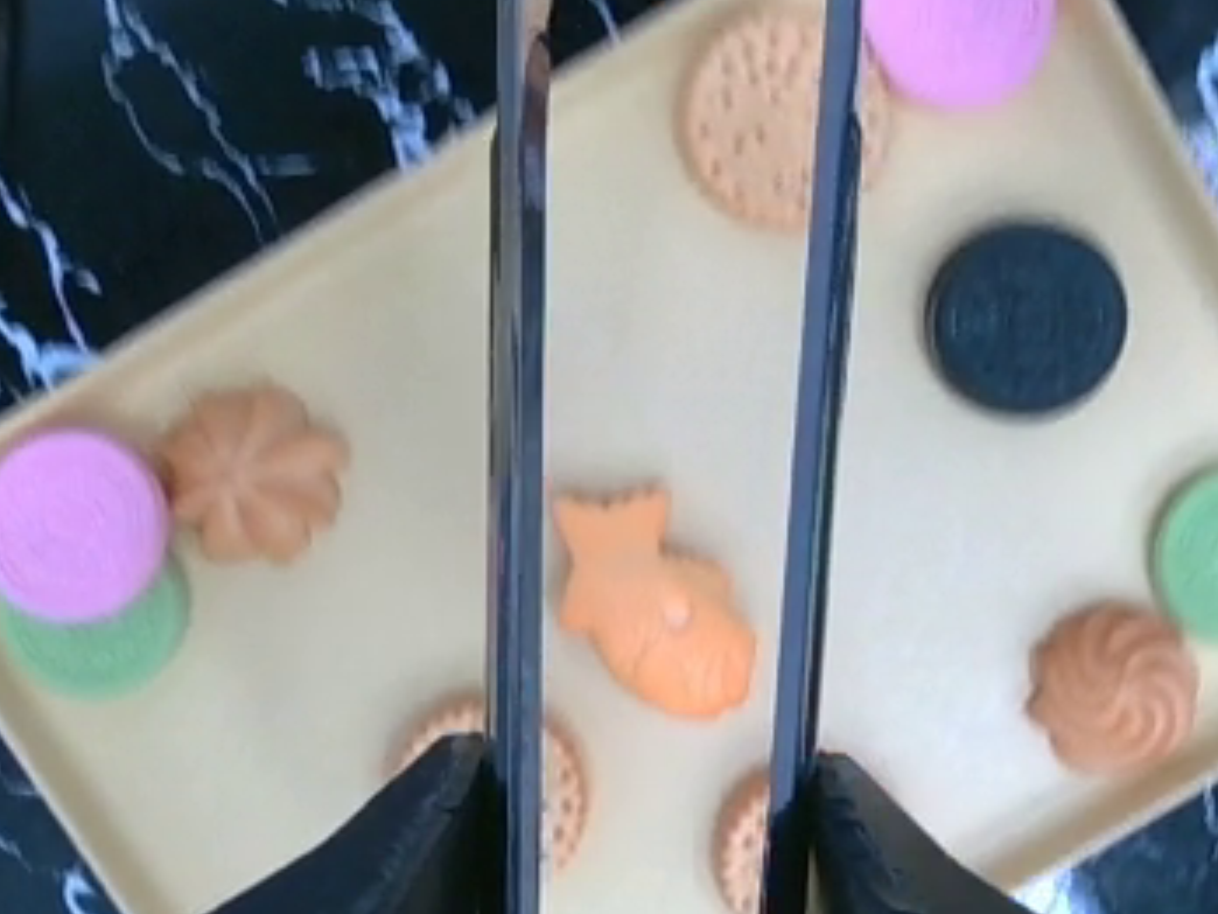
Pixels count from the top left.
From this camera angle, which side of the pink disc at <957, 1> should you search to find the orange fish-shaped cookie at <652, 607>: right or left?
=> left
Does moving the pink disc to the image centre require increasing its x-coordinate?
=> no
Cropping steadily from the left border, which object starts losing pixels first: the black round cookie at <1027, 306> or the orange fish-shaped cookie at <652, 607>?
=> the orange fish-shaped cookie
